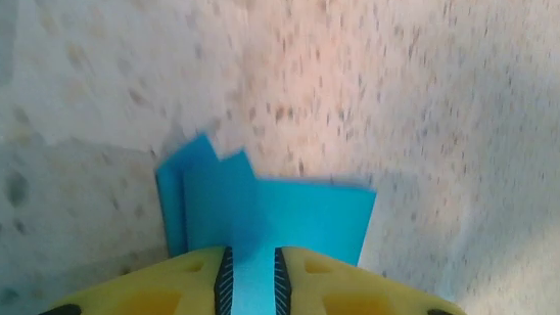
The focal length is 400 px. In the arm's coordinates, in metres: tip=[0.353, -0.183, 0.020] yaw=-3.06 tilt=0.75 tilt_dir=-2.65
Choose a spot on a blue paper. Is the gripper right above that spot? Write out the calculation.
Blue paper: pixel (269, 212)
Going straight down, the gripper lands at: (232, 251)
Error right in the image ≈ 0.014 m
Error up in the image ≈ 0.006 m
Image right, in the arm's axes = (cos(yaw), sin(yaw)) = (cos(-3.06), sin(-3.06)) = (-0.997, -0.082)
Image up, in the arm's axes = (-sin(yaw), cos(yaw)) = (0.082, -0.997)
Move = error right * image right + error up * image up = 0.014 * (-0.997, -0.082) + 0.006 * (0.082, -0.997) = (-0.013, -0.007) m
Target = tip + move = (0.353, -0.183) + (-0.013, -0.007) = (0.340, -0.190) m
Distance to move = sqrt((-0.013)^2 + (-0.007)^2) = 0.015 m
Lined up (within 0.02 m)? 0.015 < 0.02, so yes
